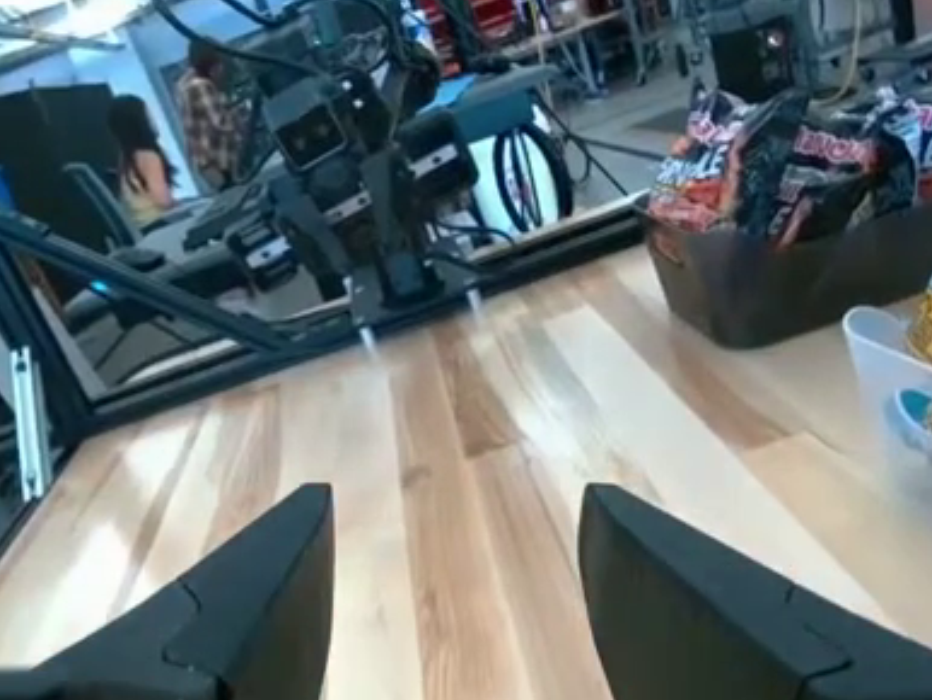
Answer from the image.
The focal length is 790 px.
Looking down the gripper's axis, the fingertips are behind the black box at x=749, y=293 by 14.8 inches.
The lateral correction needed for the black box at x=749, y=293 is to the right.
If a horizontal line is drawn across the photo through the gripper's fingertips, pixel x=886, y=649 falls below it.
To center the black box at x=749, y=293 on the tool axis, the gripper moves 8.3 inches to the right and 2.4 inches down.
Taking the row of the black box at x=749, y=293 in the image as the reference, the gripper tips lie below it.
